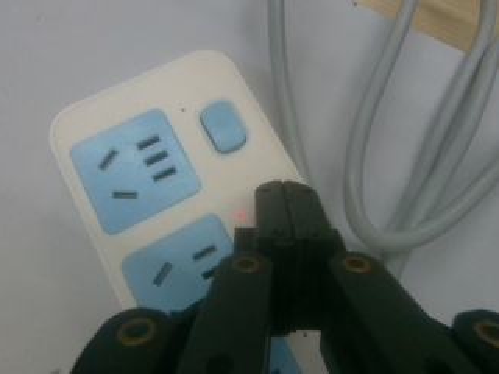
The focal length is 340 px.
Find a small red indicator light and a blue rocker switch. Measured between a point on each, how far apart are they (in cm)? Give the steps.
Small red indicator light: pixel (240, 212), depth ≈ 11.0 cm
Blue rocker switch: pixel (223, 127), depth ≈ 11.5 cm
Offset across the image ≈ 2.9 cm
Depth offset = 11.5 - 11.0 = 0.5 cm
Distance = √(offset across the image² + depth offset²) = √(2.9² + 0.5²) = 2.9 cm
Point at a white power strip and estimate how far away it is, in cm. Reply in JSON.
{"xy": [158, 187], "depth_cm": 11.3}
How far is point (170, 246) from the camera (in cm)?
10.9
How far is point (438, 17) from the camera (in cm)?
20.2
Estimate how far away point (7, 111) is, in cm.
14.8
